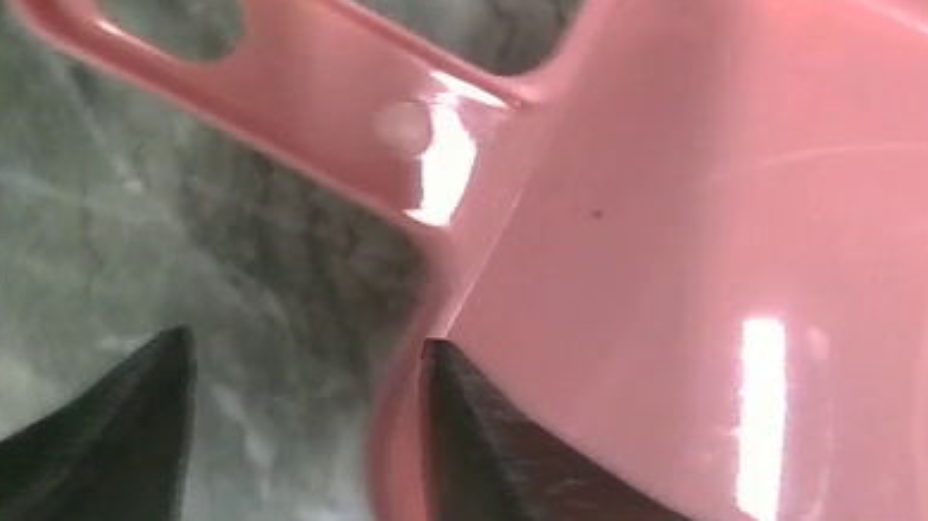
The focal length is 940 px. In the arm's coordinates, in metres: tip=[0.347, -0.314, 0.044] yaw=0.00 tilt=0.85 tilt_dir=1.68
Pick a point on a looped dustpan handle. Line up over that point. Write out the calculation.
Looped dustpan handle: at (327, 89)
Going straight down, the gripper lands at: (336, 338)
Offset right in the image ≈ 0.003 m
Offset up in the image ≈ 0.043 m
Image right, in the arm's axes = (cos(yaw), sin(yaw)) = (cos(0.00), sin(0.00)) = (1.000, 0.000)
Image up, in the arm's axes = (-sin(yaw), cos(yaw)) = (0.000, 1.000)
Move = offset right × image right + offset up × image up = 0.003 × (1.000, 0.000) + 0.043 × (0.000, 1.000) = (0.003, 0.043) m
Target = tip + move = (0.347, -0.314) + (0.003, 0.043) = (0.350, -0.271) m
Length of the move = √(0.003² + 0.043²) = 0.043 m
Lined up to begin with (within 0.02 m)? 0.043 ≥ 0.02, so no
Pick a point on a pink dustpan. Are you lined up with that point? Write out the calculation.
Pink dustpan: at (769, 246)
Going straight down, the gripper lands at: (336, 338)
Offset right in the image ≈ 0.079 m
Offset up in the image ≈ 0.019 m
Image right, in the arm's axes = (cos(yaw), sin(yaw)) = (cos(0.00), sin(0.00)) = (1.000, 0.000)
Image up, in the arm's axes = (-sin(yaw), cos(yaw)) = (0.000, 1.000)
Move = offset right × image right + offset up × image up = 0.079 × (1.000, 0.000) + 0.019 × (0.000, 1.000) = (0.079, 0.019) m
Target = tip + move = (0.347, -0.314) + (0.079, 0.019) = (0.426, -0.295) m
Length of the move = √(0.079² + 0.019²) = 0.081 m
Lined up (within 0.02 m)? 0.081 ≥ 0.02, so no
